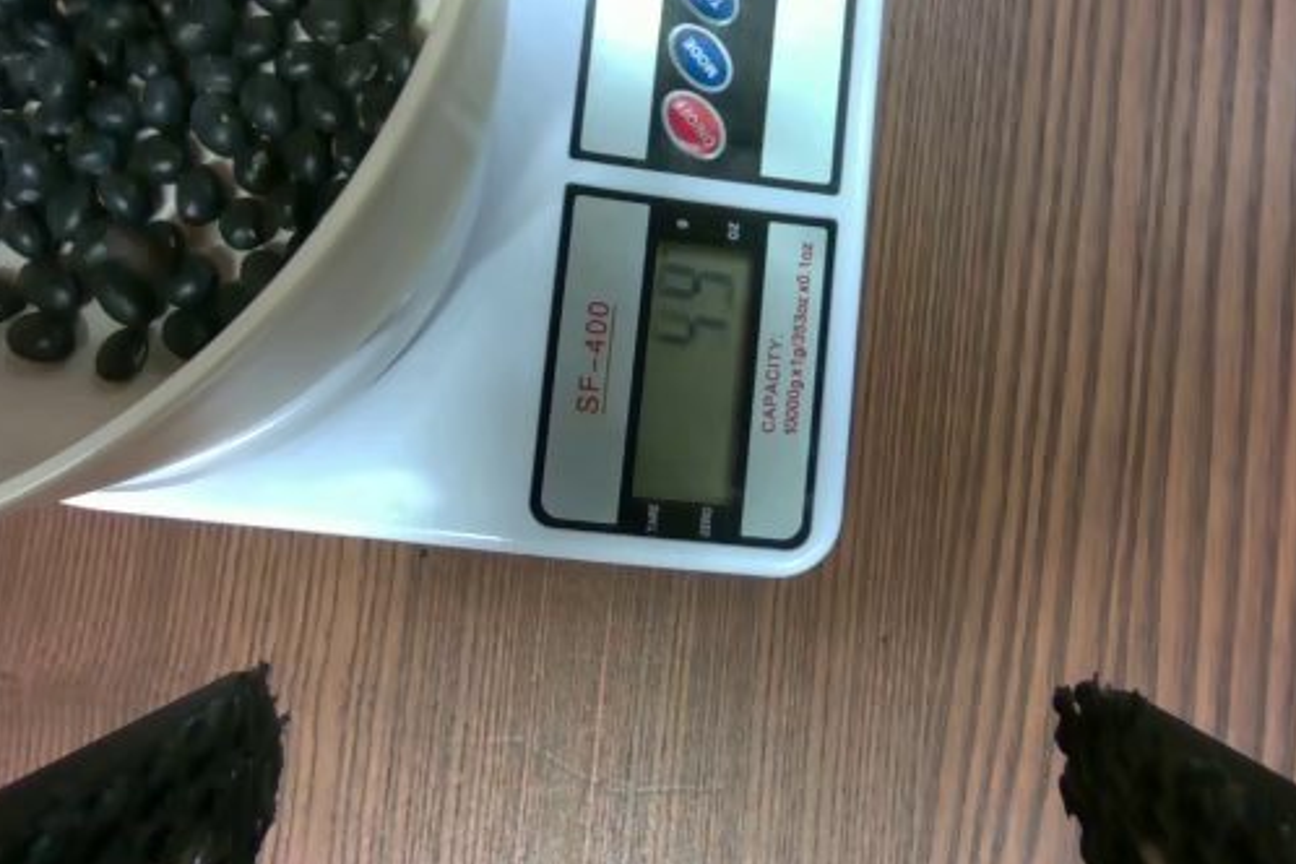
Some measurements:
Planning a pinch grasp on the display: how wide is it (mm)?
20 mm or so.
How far is the display from me, looking through this camera (mm)?
The display sits about 167 mm away.
How much is the distance from the display located at column 693, row 409 to the scale located at column 605, row 415 (mm)?
About 17 mm, straight-line.
wondering how long the display is
Report lengths in mm.
Estimated 51 mm.
From this vantage point, how far off is the scale (mm)?
Looks like 165 mm.
